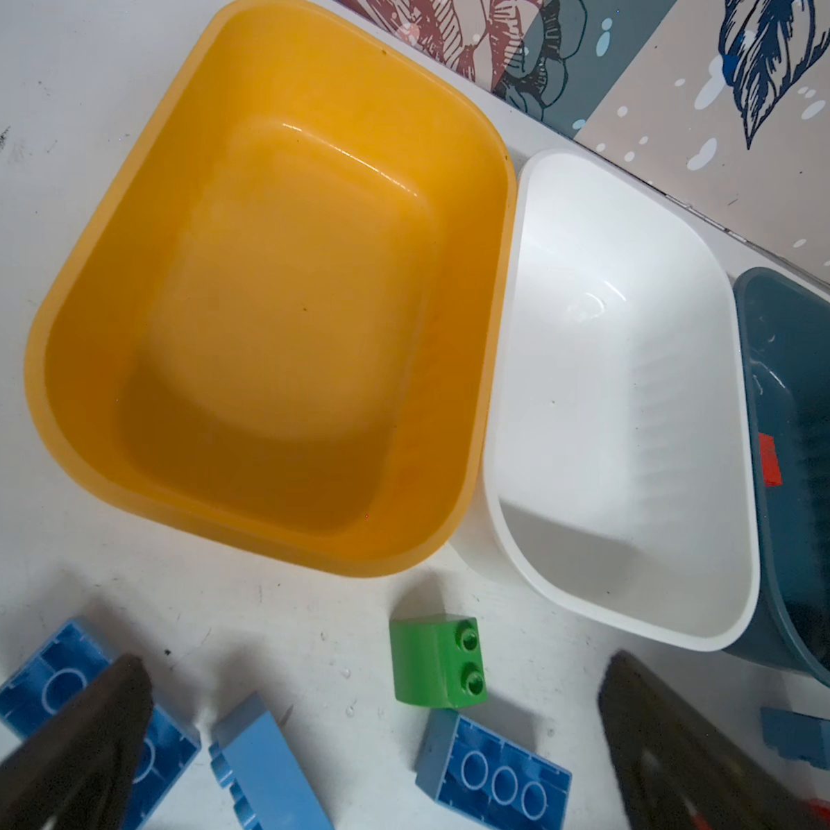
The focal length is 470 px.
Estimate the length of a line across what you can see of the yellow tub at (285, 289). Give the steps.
Actual size ≈ 16.4 cm
Edges: (108, 194), (486, 412)
Apparent size = √((486 - 108)² + (412 - 194)²) = 436 px
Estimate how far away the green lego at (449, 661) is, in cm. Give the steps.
Actual size ≈ 4.1 cm
Edges: (393, 667), (482, 659)
Apparent size = √((482 - 393)² + (667 - 659)²) = 89 px
Distance from the camera = focal length · actual size / apparent size = 470 · 4.1 / 89 = 21.7 cm
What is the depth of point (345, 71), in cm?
25.5
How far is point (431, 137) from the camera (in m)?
0.27
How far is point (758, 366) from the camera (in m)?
0.39
